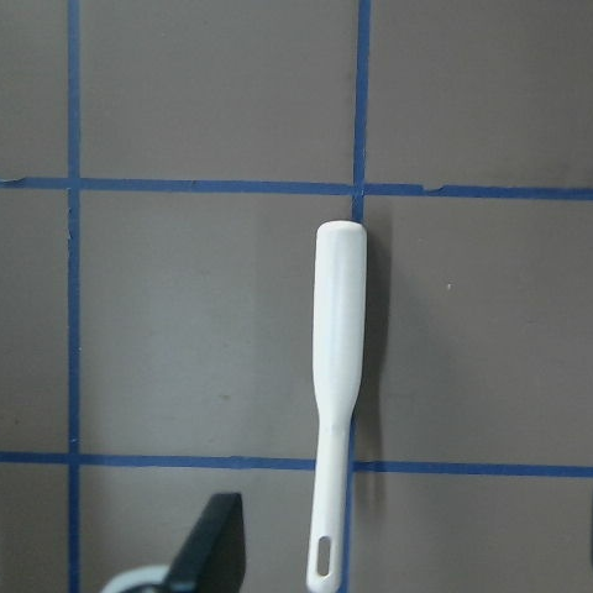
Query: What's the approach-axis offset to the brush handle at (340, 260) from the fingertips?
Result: 27.7 cm.
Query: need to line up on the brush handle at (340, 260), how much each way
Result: Left by 3.7 cm, then up by 6.0 cm.
